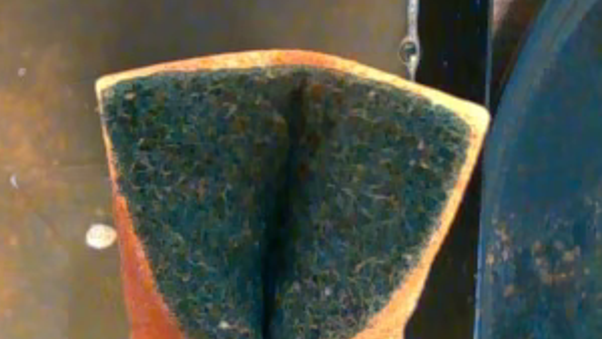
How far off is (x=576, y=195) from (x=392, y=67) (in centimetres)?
7.9

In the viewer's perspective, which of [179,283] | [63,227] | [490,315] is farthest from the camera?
[490,315]

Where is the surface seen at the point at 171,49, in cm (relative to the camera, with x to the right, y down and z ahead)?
(-4.0, -3.7, 19.9)

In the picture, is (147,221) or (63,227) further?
(63,227)

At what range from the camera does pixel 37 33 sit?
0.19 metres

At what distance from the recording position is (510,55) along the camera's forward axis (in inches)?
8.85

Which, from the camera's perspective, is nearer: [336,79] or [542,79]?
[336,79]

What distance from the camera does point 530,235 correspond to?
8.88 inches

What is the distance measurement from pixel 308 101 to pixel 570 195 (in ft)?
0.56

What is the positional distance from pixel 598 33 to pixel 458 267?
10.0cm

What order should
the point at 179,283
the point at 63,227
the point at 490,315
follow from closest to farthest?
the point at 179,283 < the point at 63,227 < the point at 490,315

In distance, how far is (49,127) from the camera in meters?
0.19

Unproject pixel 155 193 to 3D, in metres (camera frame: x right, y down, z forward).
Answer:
(-0.019, 0.003, 0.083)

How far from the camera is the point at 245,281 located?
0.08m

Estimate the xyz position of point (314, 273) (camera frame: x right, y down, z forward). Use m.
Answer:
(0.002, 0.013, 0.084)

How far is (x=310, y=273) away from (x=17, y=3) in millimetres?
149

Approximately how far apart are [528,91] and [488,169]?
3.4cm

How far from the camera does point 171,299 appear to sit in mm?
82

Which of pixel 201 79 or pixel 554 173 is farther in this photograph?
pixel 554 173

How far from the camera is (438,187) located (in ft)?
0.28

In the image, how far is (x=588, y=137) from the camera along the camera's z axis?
0.755ft

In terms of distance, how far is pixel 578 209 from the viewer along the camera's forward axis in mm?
230
